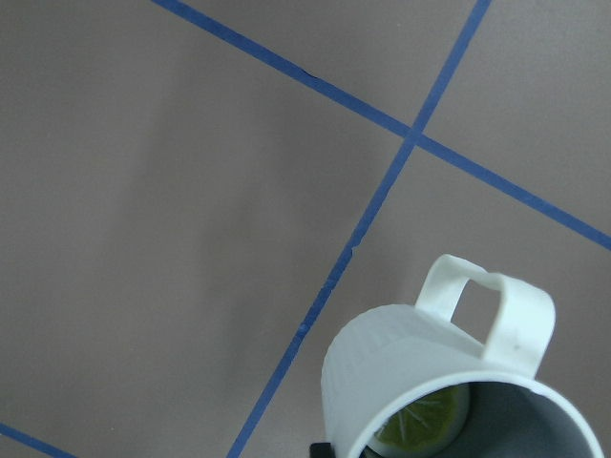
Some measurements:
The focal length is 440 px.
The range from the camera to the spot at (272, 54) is 34 cm.
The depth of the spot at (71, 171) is 36 cm.
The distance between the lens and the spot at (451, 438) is 20 cm.
